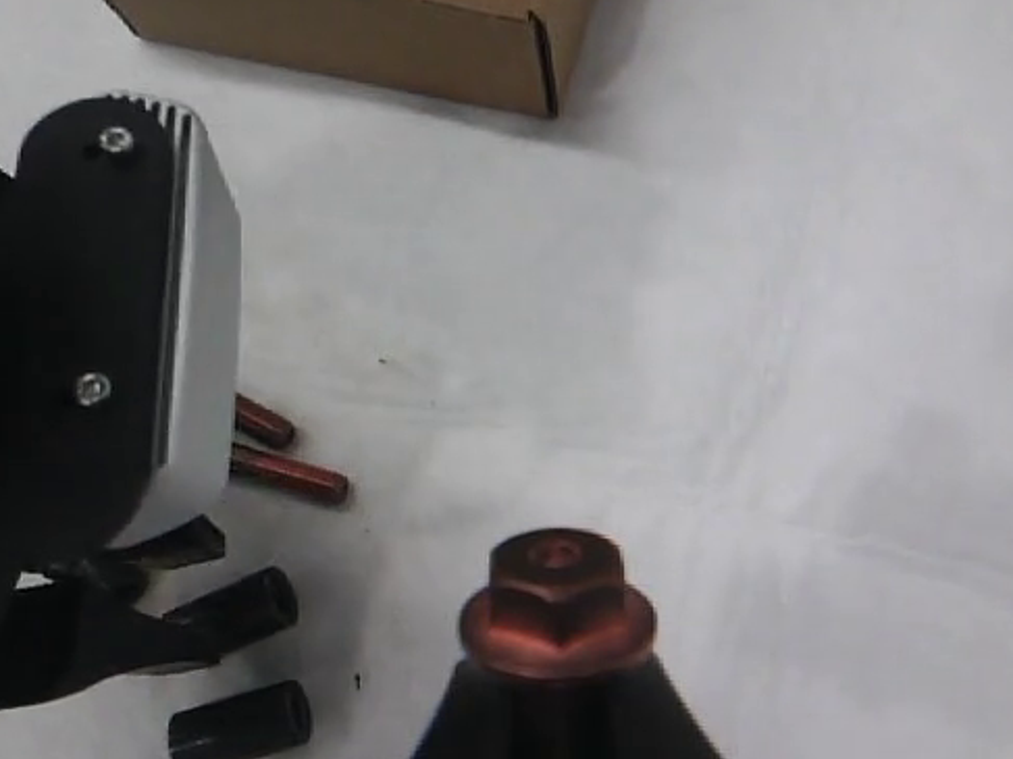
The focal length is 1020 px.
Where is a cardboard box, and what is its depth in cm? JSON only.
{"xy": [356, 15], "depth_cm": 28.9}
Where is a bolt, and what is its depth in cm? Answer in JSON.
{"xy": [560, 599], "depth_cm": 9.6}
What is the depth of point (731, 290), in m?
0.296
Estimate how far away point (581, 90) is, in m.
0.316
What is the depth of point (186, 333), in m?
0.163
